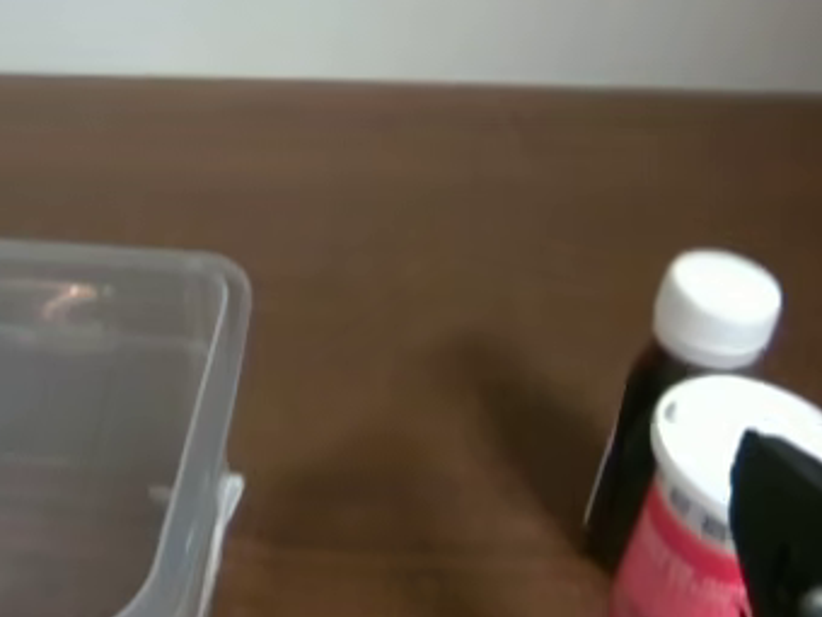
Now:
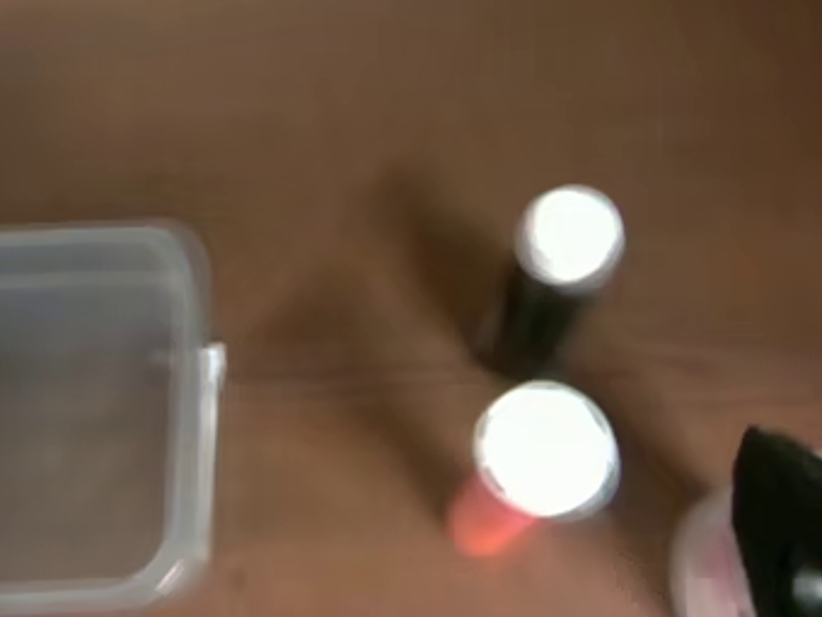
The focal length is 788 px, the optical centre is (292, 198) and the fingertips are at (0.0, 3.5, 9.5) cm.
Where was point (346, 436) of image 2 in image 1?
out of view
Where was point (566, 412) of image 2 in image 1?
[788, 409]
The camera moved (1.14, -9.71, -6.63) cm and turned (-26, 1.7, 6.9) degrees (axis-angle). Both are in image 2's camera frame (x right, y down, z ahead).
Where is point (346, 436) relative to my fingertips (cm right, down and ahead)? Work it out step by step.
In image 1: out of view, so can't triangulate
Estimated depth ≈ 35.1 cm
Right of the camera = (x − centre x) × depth ÷ focal length = (346 − 292) × 35.1 ÷ 788 = 2.4 cm
Down from the camera = (y − centre y) × depth ÷ focal length = (436 − 198) × 35.1 ÷ 788 = 10.6 cm
Offset = (right, down, depth) − fingertips = (2.4, 10.6, 35.1) − (0.0, 3.5, 9.5) = (2.4, 7.1, 25.6) cm
Is that point where the fingertips would close? no
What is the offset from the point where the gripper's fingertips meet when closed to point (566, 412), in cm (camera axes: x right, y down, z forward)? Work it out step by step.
In image 1: (788, 409)
Lens distortion: small
Without the rotation = (788, 409) rotated by (26, -1.7, -6.9) degrees = (756, -14)
Shift in y = -14 − 412 = -426 px
Pixels from centre = -14 − 198 = -212 px
Depth = (focal length × move down − pixels from centre × move ahead) ÷ shift = (788 × (-9.71) − (-212) × (-6.63)) ÷ (-426) = (-7651.48 − 1405.56) ÷ (-426) = -9057.04 ÷ (-426) = 21.3 cm
Right of the camera = (x − centre x) × depth ÷ focal length = (566 − 292) × 21.3 ÷ 788 = 7.4 cm
Down from the camera = (y − centre y) × depth ÷ focal length = (412 − 198) × 21.3 ÷ 788 = 5.8 cm
Offset = (right, down, depth) − fingertips = (7.4, 5.8, 21.3) − (0.0, 3.5, 9.5) = (7.4, 2.3, 11.8) cm
Is that point where the fingertips would close? no
